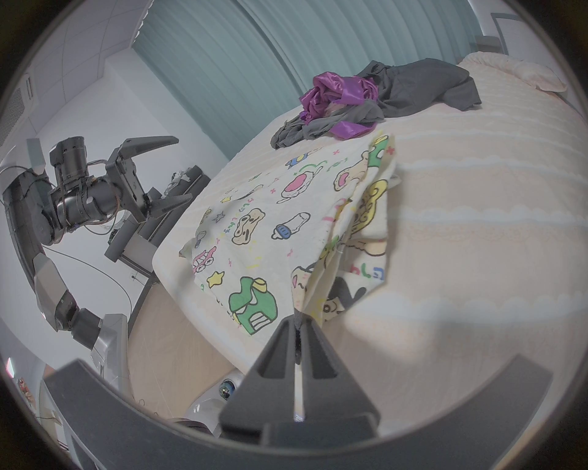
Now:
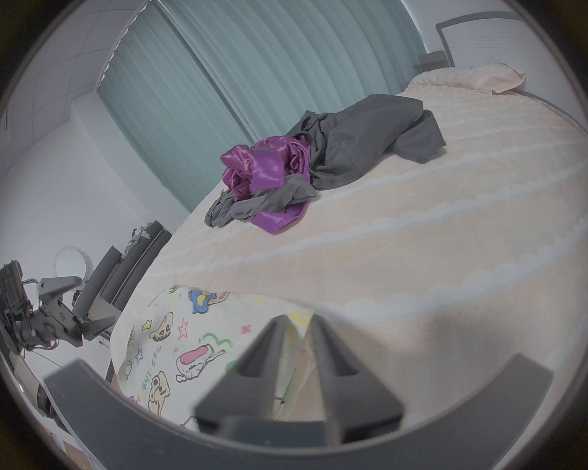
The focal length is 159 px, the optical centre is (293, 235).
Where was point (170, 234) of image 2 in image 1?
[209, 177]
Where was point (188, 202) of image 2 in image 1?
[229, 151]
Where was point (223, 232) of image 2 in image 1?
[292, 148]
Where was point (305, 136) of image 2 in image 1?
[374, 78]
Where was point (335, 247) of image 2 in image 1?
[402, 141]
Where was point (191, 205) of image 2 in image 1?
[232, 153]
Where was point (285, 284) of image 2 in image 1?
hidden
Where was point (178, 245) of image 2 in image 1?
[235, 170]
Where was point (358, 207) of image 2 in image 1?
[416, 125]
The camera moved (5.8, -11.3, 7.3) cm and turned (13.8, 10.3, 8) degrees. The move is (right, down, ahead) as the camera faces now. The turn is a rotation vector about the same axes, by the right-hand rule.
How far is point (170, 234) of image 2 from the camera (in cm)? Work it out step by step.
In image 1: (209, 177)
Lens distortion: too large to triangulate
Depth: about 186.2 cm
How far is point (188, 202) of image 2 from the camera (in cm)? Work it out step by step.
In image 1: (229, 151)
Lens distortion: too large to triangulate
Depth: about 207.3 cm
